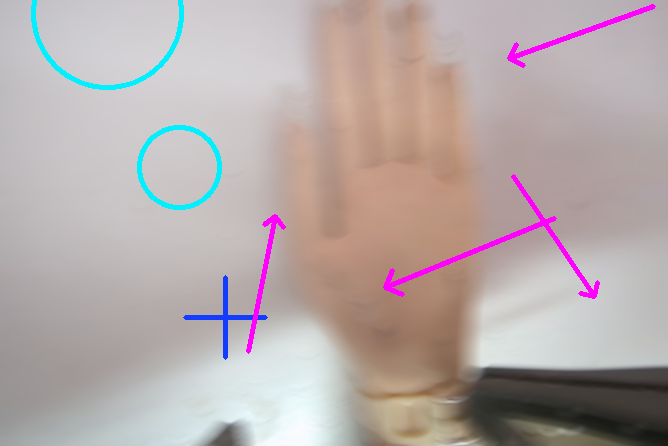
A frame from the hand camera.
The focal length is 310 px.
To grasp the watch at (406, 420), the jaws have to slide right.
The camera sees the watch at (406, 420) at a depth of 6 inches.
